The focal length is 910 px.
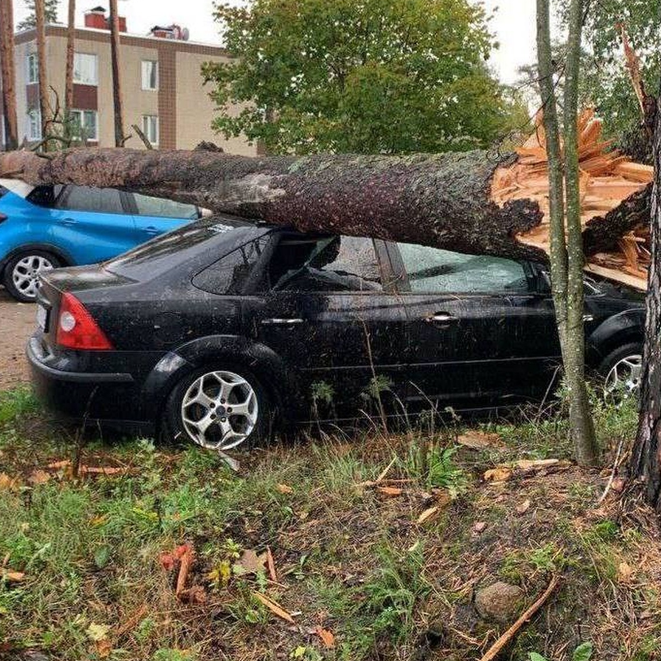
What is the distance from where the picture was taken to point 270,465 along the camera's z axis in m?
4.90

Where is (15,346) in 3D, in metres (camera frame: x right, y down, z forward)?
(-3.18, 0.16, 9.19)

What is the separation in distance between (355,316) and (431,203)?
976 millimetres

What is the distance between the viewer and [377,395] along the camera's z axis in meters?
5.13

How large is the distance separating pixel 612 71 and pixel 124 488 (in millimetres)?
10732

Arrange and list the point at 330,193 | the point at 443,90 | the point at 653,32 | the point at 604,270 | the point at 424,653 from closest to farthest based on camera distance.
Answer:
the point at 424,653 → the point at 604,270 → the point at 330,193 → the point at 653,32 → the point at 443,90

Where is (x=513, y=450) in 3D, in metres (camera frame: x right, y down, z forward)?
(0.90, 0.59, 4.50)

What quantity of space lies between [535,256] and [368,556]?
1891 millimetres

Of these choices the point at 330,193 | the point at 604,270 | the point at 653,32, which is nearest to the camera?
the point at 604,270

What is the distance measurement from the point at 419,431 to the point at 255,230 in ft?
5.84

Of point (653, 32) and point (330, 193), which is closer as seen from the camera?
point (330, 193)

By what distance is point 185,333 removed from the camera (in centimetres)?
541

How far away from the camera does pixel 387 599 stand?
3.41 metres

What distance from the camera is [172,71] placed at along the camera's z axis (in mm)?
48450

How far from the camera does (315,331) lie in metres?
5.60

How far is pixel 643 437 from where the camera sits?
11.3ft

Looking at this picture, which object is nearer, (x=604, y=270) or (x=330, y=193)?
(x=604, y=270)

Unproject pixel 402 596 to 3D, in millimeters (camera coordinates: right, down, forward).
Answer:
(263, 971, 3339)

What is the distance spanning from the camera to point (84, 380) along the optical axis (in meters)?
5.28

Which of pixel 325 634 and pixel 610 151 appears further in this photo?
pixel 610 151

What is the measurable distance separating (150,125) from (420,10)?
34.5 m

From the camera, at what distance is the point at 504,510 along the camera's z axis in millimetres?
3644

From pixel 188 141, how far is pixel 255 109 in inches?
1267
